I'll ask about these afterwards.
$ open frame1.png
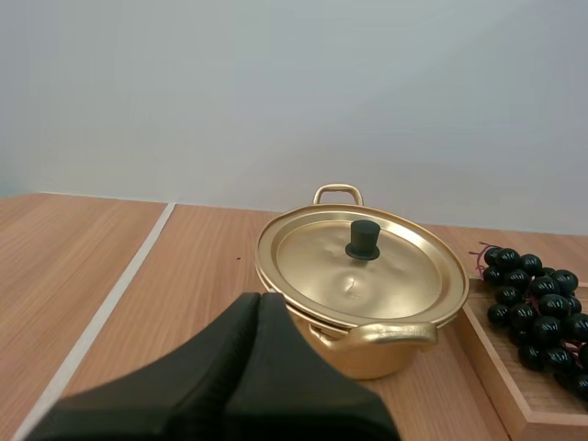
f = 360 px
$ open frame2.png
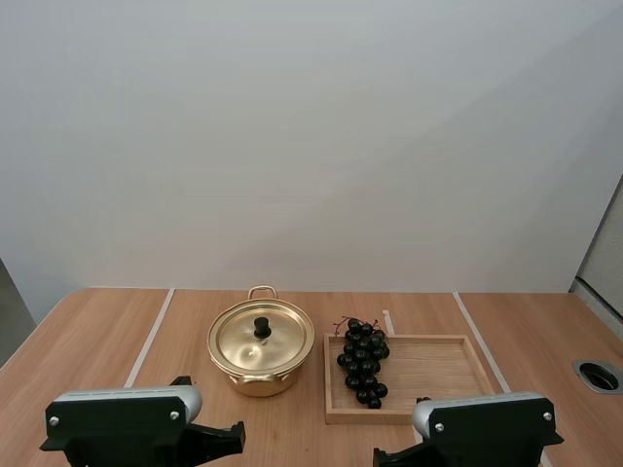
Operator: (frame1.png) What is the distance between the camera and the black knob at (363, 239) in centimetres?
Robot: about 27.3 cm
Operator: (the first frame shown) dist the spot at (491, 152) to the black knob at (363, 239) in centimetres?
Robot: about 29.0 cm
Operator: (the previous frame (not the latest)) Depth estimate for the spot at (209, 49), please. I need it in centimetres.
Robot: about 39.6 cm
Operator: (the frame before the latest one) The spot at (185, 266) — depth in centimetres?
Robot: about 37.3 cm
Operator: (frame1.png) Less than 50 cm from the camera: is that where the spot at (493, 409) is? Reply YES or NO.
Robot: YES
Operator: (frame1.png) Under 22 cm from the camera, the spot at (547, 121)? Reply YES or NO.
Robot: NO
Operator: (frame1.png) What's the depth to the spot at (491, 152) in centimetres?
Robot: about 45.8 cm
